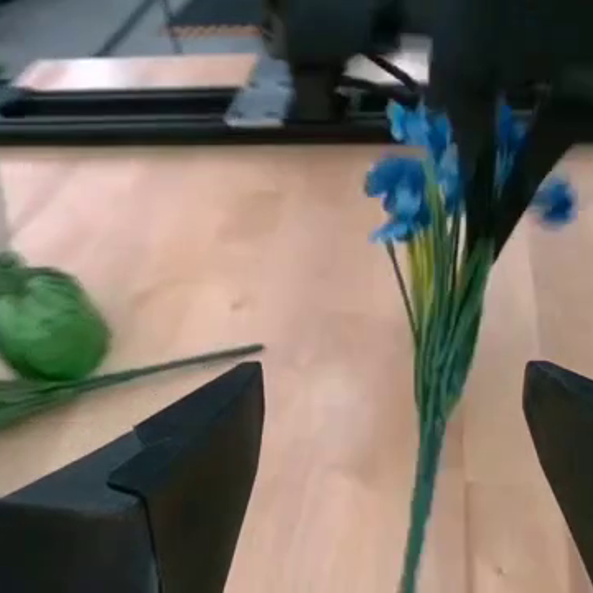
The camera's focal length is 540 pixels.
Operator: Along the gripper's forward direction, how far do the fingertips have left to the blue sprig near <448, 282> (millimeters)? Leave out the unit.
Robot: 128
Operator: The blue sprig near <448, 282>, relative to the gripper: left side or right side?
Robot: right
